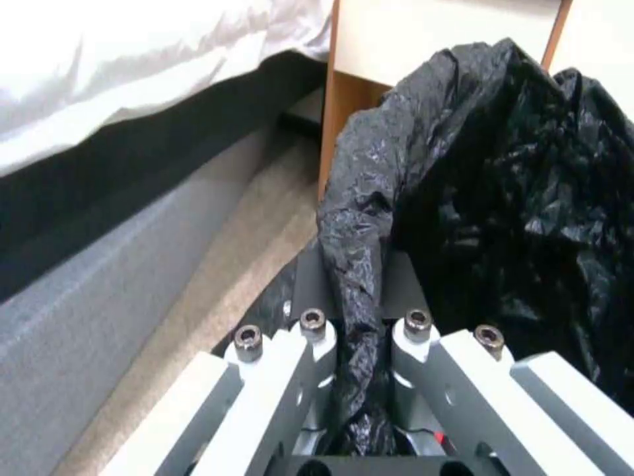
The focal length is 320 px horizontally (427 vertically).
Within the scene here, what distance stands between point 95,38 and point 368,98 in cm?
72.9

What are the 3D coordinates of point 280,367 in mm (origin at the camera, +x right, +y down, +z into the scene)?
(-10, 24, 81)

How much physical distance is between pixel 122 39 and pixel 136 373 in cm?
36.8

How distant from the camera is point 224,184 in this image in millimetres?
706

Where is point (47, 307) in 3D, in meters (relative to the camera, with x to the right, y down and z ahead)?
(-0.292, 0.053, 0.342)

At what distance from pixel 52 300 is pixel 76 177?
10.5 centimetres

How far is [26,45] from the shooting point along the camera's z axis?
0.769 feet

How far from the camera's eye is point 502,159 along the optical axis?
0.574ft

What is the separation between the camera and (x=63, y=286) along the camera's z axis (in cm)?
36.0

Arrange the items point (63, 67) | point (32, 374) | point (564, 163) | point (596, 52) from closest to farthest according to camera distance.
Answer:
point (564, 163)
point (63, 67)
point (32, 374)
point (596, 52)

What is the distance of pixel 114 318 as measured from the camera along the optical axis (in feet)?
1.43

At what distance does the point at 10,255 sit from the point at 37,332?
0.217ft

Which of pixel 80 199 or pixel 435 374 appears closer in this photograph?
pixel 435 374

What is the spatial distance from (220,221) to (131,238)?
29.6 centimetres

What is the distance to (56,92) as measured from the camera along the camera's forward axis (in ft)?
0.88

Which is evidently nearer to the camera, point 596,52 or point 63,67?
point 63,67

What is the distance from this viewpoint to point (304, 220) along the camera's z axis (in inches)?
31.96

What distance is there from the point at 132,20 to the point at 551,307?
384mm

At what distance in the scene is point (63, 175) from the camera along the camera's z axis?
32.7 centimetres

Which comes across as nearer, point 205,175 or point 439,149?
point 439,149

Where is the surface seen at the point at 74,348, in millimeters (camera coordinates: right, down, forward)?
(-294, 97, 384)

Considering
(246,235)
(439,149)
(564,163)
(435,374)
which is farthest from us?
(246,235)

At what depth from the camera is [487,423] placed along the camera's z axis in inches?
2.70
